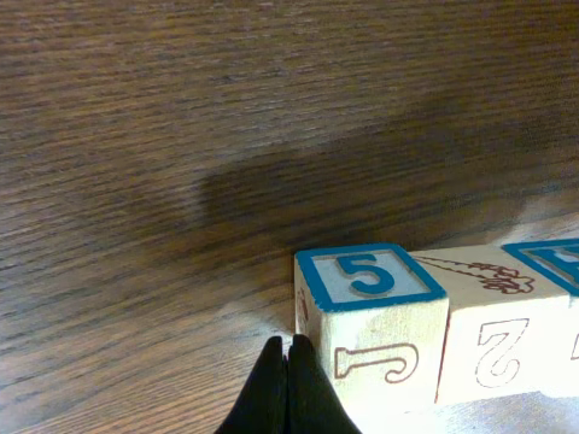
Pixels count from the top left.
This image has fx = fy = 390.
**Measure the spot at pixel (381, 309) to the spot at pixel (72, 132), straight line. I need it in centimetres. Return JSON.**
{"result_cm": 7.2}

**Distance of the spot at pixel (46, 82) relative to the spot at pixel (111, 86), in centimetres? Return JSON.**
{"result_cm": 1.1}

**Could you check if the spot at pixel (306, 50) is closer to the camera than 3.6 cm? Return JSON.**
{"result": false}

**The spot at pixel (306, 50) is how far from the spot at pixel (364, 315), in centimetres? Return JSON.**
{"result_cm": 6.0}

